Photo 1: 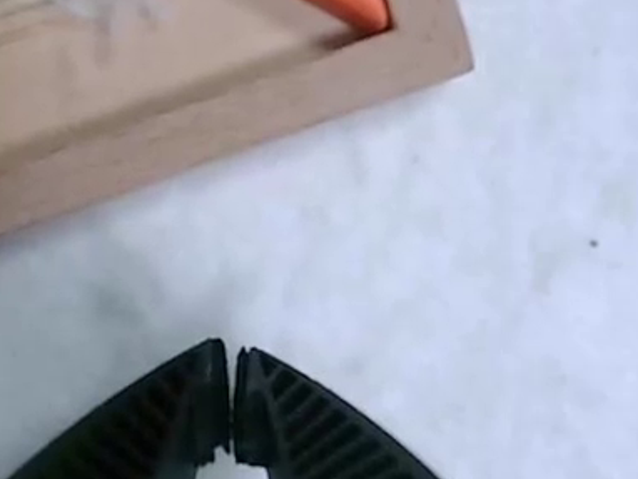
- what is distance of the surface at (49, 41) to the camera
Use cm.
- 14.0 cm
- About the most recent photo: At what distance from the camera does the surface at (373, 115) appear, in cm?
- 15.3 cm
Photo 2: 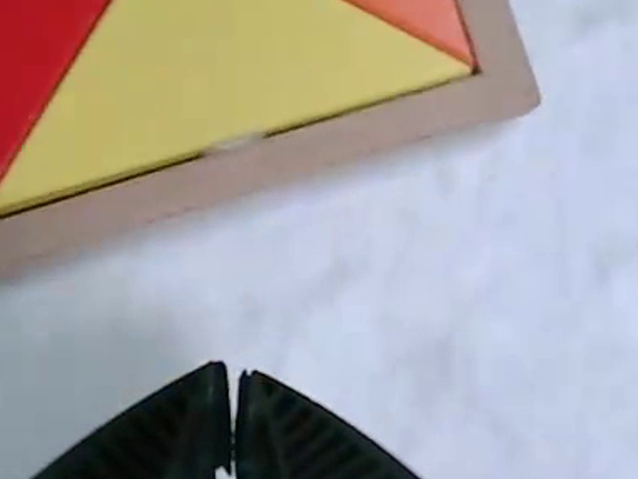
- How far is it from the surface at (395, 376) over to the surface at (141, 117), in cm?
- 7.8 cm
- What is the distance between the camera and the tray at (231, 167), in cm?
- 16.2 cm
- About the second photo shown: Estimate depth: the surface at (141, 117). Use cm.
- 16.1 cm
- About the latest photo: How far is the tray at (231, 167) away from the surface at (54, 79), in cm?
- 4.2 cm
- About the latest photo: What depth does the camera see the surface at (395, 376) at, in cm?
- 16.5 cm
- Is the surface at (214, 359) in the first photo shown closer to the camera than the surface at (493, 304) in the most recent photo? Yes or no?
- yes
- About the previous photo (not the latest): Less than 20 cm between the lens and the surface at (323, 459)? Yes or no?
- yes
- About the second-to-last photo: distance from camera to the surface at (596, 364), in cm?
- 15.9 cm
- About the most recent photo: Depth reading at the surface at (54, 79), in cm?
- 15.9 cm
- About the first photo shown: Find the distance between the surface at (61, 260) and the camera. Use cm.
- 14.3 cm
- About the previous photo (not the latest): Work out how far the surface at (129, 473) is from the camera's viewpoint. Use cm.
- 10.0 cm
